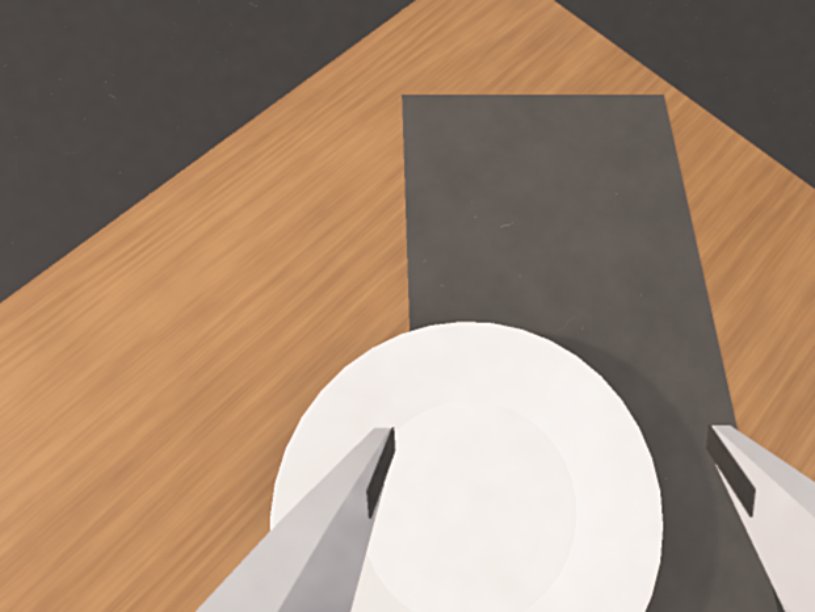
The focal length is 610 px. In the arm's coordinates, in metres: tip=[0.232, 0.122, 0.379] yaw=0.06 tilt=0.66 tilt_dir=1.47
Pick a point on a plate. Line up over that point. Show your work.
Plate: at (490, 485)
Where the gripper would land if it went straight down: (478, 507)
Error right in the picture ≈ 0.009 m
Error up in the picture ≈ 0.015 m
Picture right, in the arm's axes = (cos(yaw), sin(yaw)) = (cos(0.06), sin(0.06)) = (0.998, 0.060)
Picture up, in the arm's axes = (-sin(yaw), cos(yaw)) = (-0.060, 0.998)
Move = error right × picture right + error up × picture up = 0.009 × (0.998, 0.060) + 0.015 × (-0.060, 0.998) = (0.008, 0.016) m
Goal = tip + move = (0.232, 0.122) + (0.008, 0.016) = (0.240, 0.138) m
Distance to move = √(0.008² + 0.016²) = 0.018 m
Lined up before the move (within 0.02 m)? 0.018 < 0.02, so yes
